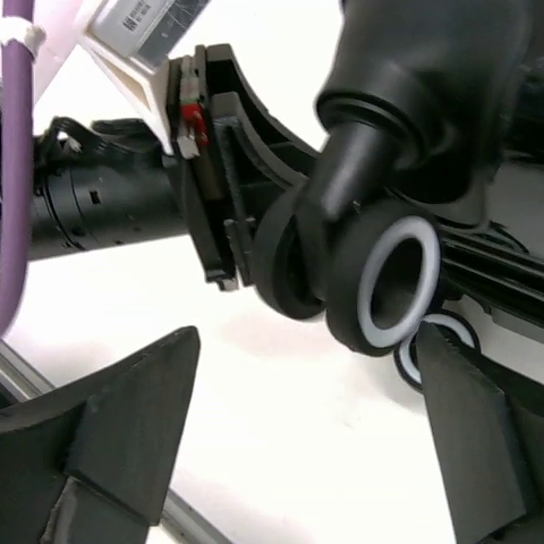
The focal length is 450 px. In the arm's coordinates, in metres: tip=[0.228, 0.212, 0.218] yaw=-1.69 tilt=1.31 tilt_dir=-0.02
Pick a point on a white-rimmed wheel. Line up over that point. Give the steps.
White-rimmed wheel: at (407, 373)
Going straight down, the gripper lands at: (412, 412)
Gap right in the image ≈ 0.001 m
Gap up in the image ≈ 0.025 m
Image right, in the arm's axes = (cos(yaw), sin(yaw)) = (cos(-1.69), sin(-1.69)) = (-0.119, -0.993)
Image up, in the arm's axes = (-sin(yaw), cos(yaw)) = (0.993, -0.119)
Move = gap right × image right + gap up × image up = 0.001 × (-0.119, -0.993) + 0.025 × (0.993, -0.119) = (0.025, -0.004) m
Target = tip + move = (0.228, 0.212) + (0.025, -0.004) = (0.253, 0.208) m
Distance to move = √(0.025² + (-0.004)²) = 0.025 m
Lined up to begin with (within 0.02 m)? 0.025 ≥ 0.02, so no
